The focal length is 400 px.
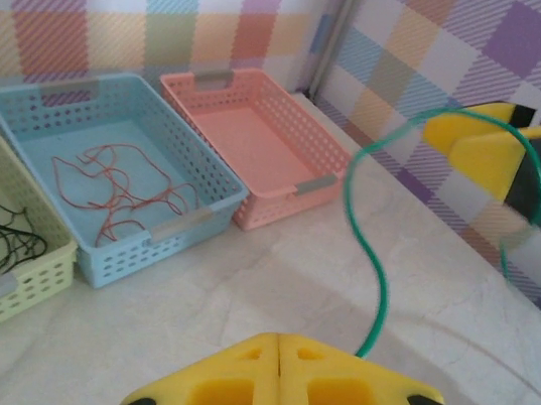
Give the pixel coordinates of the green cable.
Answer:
(380, 265)

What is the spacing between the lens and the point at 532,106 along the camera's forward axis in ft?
2.062

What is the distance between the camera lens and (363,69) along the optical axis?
0.851m

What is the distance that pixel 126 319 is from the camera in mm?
429

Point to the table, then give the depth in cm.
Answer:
(263, 295), 50.1 cm

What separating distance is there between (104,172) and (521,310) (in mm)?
670

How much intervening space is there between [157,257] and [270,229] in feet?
0.571

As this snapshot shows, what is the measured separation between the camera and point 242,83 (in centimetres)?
73.8

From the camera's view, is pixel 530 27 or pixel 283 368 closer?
pixel 283 368

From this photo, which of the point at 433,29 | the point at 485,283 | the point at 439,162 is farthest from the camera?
the point at 439,162

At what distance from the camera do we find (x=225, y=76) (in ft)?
2.305

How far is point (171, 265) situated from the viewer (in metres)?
0.492

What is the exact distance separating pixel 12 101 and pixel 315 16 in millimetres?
582

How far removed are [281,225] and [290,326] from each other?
0.165m

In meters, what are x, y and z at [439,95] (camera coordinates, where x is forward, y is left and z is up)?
(0.740, -0.320, 0.203)

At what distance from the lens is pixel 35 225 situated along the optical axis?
455 mm

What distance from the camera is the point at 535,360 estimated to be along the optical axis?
1.812ft

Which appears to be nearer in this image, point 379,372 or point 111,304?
point 379,372

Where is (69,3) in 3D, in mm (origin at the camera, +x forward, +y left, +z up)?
(520, 265, 262)
